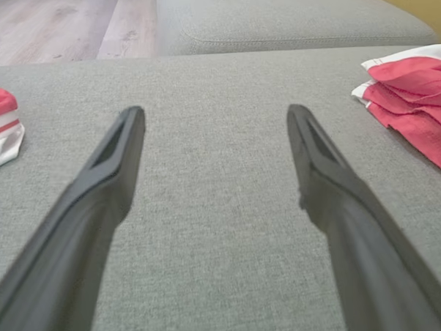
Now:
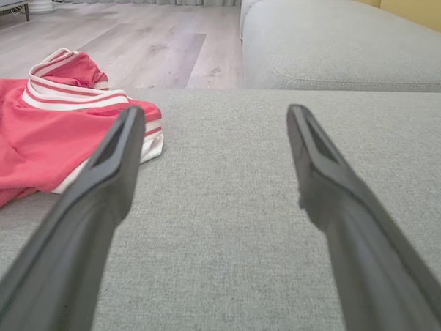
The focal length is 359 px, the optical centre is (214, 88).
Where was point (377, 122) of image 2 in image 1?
[282, 87]
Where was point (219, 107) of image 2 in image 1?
[105, 83]
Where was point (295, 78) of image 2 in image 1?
[204, 40]
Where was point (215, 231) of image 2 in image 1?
hidden
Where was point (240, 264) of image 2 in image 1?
[107, 300]
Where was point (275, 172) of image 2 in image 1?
[162, 163]
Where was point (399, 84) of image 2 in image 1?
[309, 40]
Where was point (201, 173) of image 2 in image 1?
[68, 176]
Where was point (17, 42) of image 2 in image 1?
out of view
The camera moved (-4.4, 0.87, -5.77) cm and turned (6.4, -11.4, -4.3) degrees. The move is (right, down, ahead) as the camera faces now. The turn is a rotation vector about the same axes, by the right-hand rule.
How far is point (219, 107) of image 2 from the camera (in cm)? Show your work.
Same point in image 1: (105, 83)
Lens distortion: small
With the camera's turn undone = (105, 83) rotated by (-6.4, 11.4, 4.3) degrees = (178, 117)
Parallax in x = 178 - 219 = -41 px
Pixels from centre = 178 - 214 = -36 px
Depth = (focal length * move right - pixels from centre * move ahead) / parallax = (359 * (-4.4) - (-36) * (-5.77)) / (-41) = (-1579.6 - 207.72) / (-41) = -1787.32 / (-41) = 43.6 cm
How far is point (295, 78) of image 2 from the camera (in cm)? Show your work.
Same point in image 1: (204, 40)
Lens distortion: small
With the camera's turn undone = (204, 40) rotated by (-6.4, 11.4, 4.3) degrees = (278, 82)
Parallax in x = 278 - 295 = -17 px
Pixels from centre = 278 - 214 = 64 px
Depth = (focal length * move right - pixels from centre * move ahead) / parallax = (359 * (-4.4) - 64 * (-5.77)) / (-17) = (-1579.6 - (-369.28)) / (-17) = -1210.32 / (-17) = 71.2 cm
